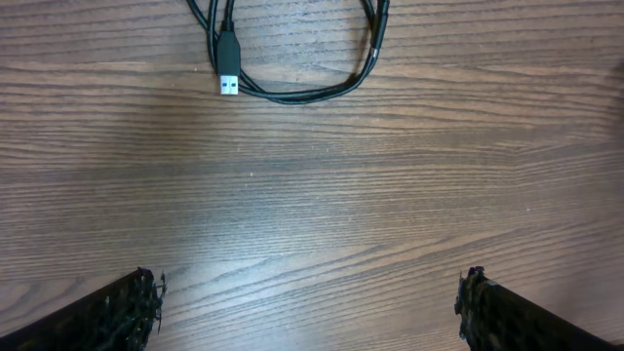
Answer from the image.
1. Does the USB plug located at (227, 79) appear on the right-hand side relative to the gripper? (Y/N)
N
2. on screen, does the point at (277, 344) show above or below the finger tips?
Below
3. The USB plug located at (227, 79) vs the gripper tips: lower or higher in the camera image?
Higher
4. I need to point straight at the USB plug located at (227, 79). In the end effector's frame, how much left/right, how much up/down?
5.8 centimeters to the left, 3.6 centimeters up
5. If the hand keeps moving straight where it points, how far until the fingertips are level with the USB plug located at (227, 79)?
Around 15.2 centimeters
